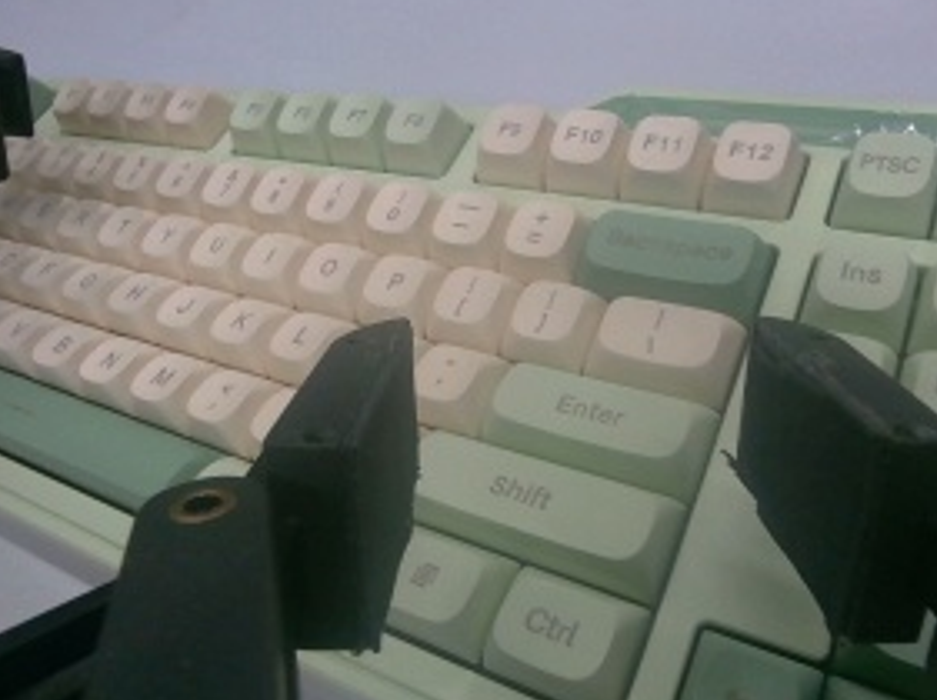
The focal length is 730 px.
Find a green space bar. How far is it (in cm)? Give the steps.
Location: (75, 438)
Edges: (30, 466), (59, 391)
Apparent span = sqrt((59 - 30)^2 + (466 - 391)^2) = 80 px
Actual span: about 1.8 cm
Distance = focal length * actual span / apparent span = 730 * 1.8 / 80 = 16.4 cm
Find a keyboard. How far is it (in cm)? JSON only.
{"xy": [85, 315], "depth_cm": 18.7}
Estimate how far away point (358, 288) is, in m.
0.165
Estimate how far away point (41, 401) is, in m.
0.169
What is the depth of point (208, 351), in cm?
16.9
